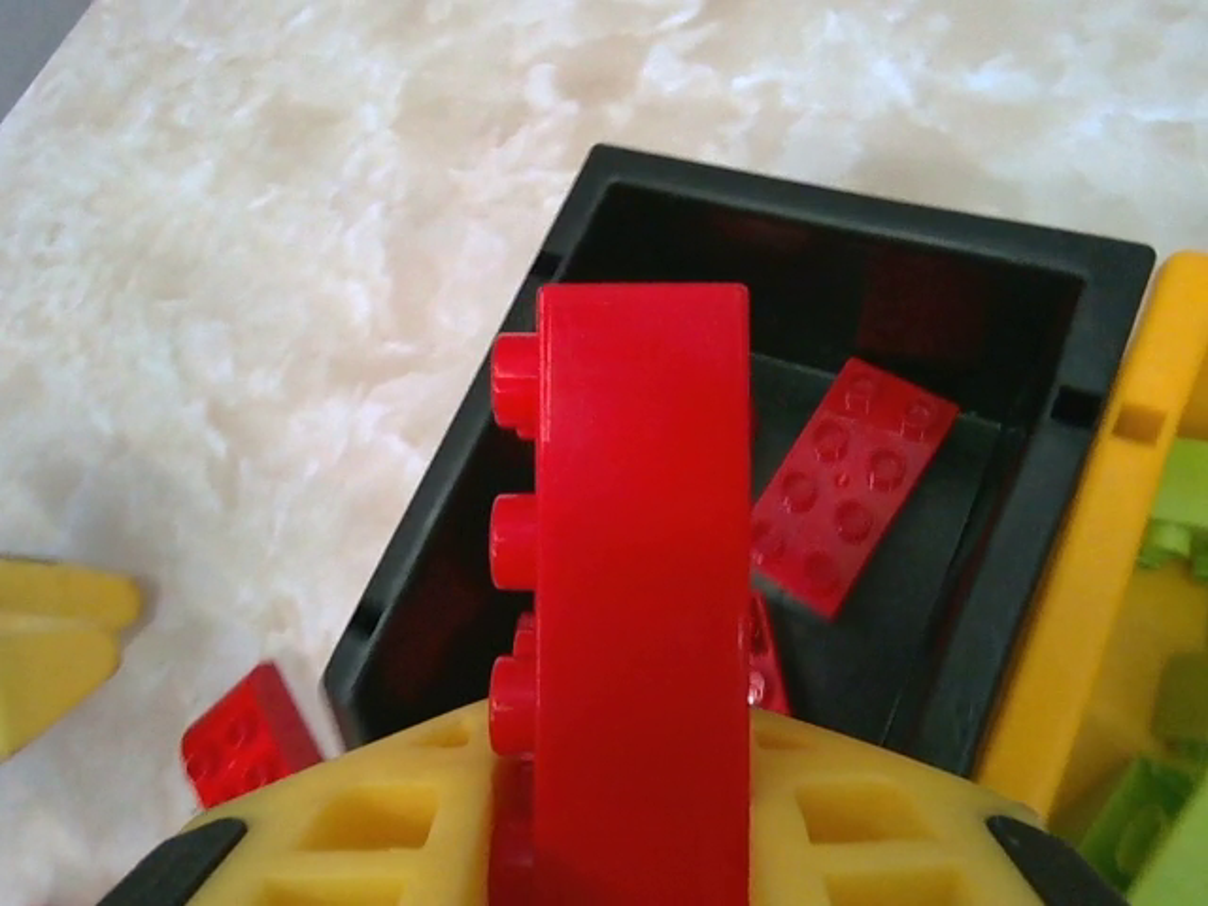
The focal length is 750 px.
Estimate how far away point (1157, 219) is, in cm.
20.9
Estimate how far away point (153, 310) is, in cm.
33.3
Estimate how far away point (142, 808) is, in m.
0.255
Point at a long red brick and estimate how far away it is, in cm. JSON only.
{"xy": [638, 567], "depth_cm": 6.3}
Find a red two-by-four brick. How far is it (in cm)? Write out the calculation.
Location: (850, 487)
Endpoints: (777, 588), (905, 381)
Size in pixels = sqrt((905 - 777)^2 + (588 - 381)^2) = 243 px
Real size ≈ 6.4 cm
Distance from the camera = focal length * real size / size in pixels = 750 * 6.4 / 243 = 19.8 cm
